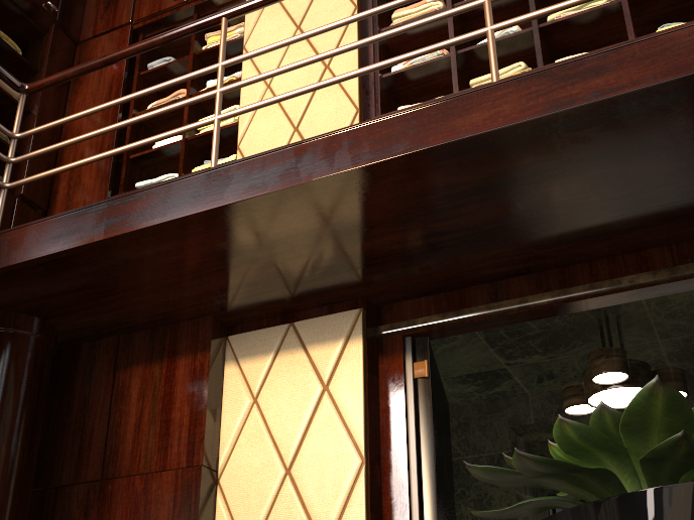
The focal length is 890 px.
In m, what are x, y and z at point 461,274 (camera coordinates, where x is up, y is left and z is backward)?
(-0.05, -0.41, -3.24)

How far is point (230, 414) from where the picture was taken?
337 cm

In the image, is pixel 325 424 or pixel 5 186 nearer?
pixel 325 424

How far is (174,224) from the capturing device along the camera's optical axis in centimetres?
293

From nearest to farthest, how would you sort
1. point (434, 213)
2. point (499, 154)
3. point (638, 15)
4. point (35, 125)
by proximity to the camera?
point (499, 154), point (434, 213), point (638, 15), point (35, 125)

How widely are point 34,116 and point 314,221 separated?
7.51ft

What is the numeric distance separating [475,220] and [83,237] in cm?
133

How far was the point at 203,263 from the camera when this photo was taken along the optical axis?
3.16 metres

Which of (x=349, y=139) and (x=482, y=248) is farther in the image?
(x=482, y=248)

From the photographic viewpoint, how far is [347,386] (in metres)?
3.22

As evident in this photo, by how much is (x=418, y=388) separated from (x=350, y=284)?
17.9 inches

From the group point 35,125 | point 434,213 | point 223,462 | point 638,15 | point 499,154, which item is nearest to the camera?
point 499,154

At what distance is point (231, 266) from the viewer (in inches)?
125

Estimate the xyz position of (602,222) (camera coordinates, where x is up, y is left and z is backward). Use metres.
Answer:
(0.12, -0.83, -2.94)

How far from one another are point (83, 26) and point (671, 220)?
3.51 meters

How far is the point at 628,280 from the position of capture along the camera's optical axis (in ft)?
10.0

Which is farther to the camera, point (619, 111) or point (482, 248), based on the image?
point (482, 248)

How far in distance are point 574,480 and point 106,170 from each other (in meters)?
4.10

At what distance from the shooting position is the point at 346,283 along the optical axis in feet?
10.8

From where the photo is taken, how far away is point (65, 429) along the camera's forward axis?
358 centimetres

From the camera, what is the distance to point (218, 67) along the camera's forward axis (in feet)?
10.5

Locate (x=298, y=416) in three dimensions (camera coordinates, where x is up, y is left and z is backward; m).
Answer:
(-0.57, 0.18, -3.24)

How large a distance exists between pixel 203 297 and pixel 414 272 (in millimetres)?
811
